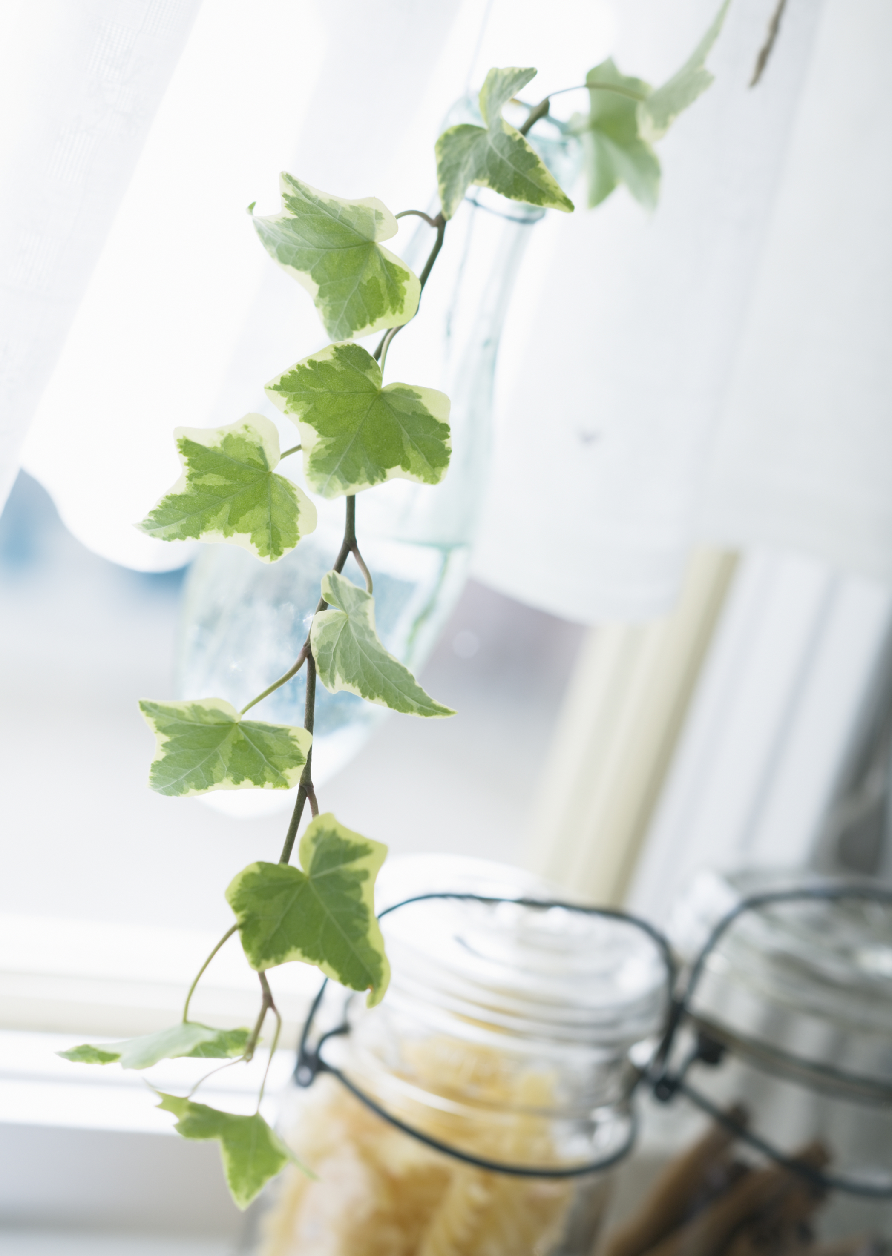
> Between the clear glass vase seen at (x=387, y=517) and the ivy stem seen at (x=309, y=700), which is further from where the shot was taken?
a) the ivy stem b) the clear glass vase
b
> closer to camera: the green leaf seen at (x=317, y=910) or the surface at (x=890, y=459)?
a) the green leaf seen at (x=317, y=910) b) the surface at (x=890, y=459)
a
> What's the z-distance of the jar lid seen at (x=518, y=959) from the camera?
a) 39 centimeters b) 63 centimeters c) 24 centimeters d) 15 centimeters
b
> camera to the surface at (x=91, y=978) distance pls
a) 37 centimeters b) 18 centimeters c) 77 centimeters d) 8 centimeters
c
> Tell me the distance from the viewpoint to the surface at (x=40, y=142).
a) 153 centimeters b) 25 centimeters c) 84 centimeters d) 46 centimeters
d
